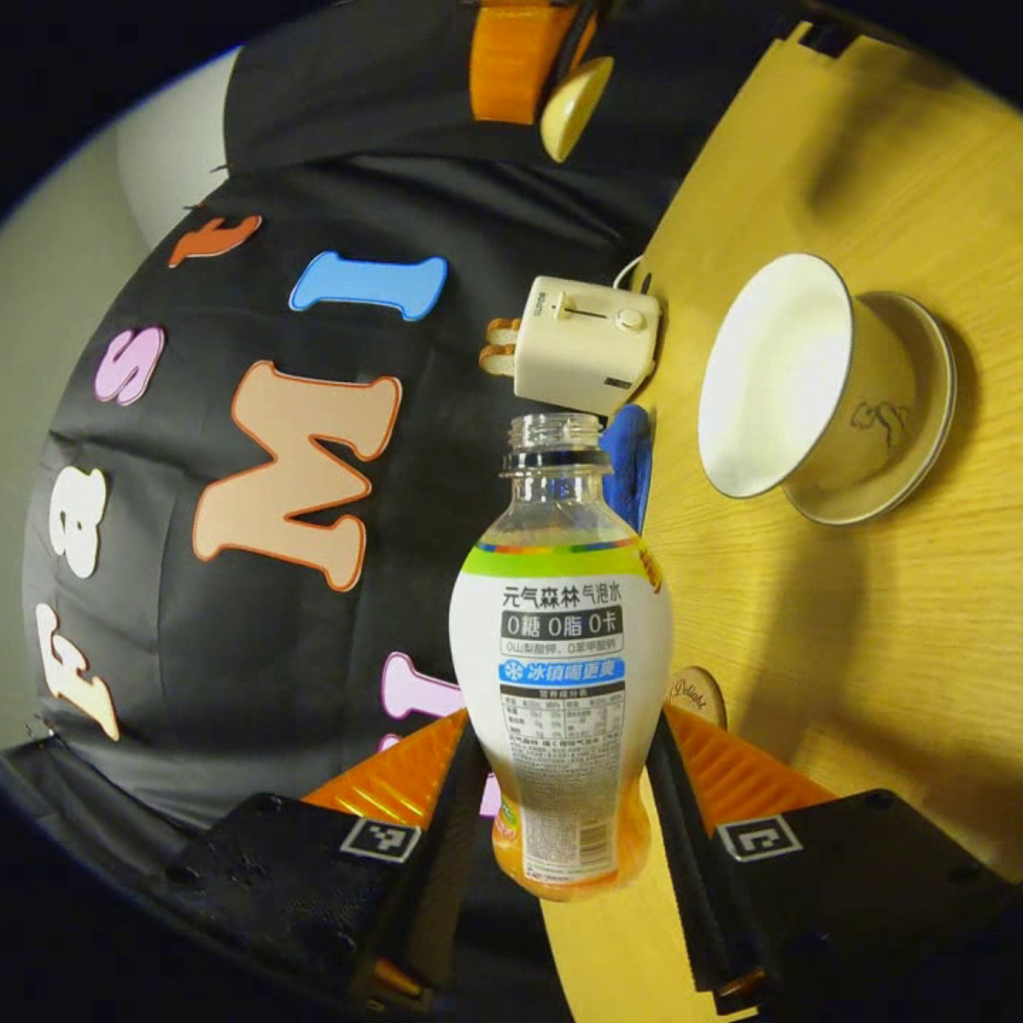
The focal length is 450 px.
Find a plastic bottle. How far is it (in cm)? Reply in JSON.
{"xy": [560, 601], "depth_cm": 9.4}
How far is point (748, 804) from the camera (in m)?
0.075
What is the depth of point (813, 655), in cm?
13.9
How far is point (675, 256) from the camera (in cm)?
47.0
